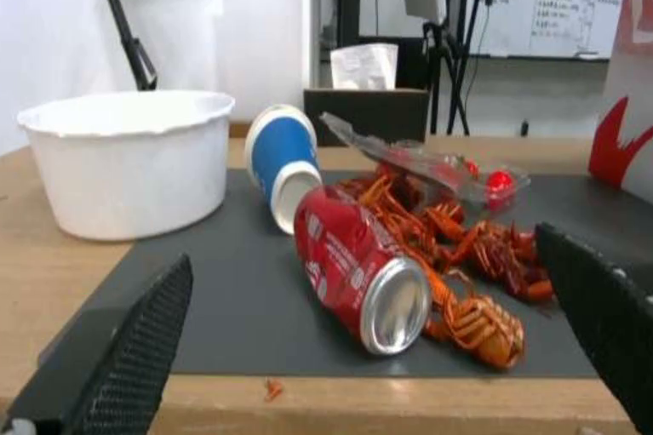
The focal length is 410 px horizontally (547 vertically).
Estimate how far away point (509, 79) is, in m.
2.837
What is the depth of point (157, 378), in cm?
9.7
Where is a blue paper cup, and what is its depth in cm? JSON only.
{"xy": [280, 145], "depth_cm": 45.6}
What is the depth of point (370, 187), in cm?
45.5
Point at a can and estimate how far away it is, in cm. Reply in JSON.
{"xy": [374, 286], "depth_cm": 26.4}
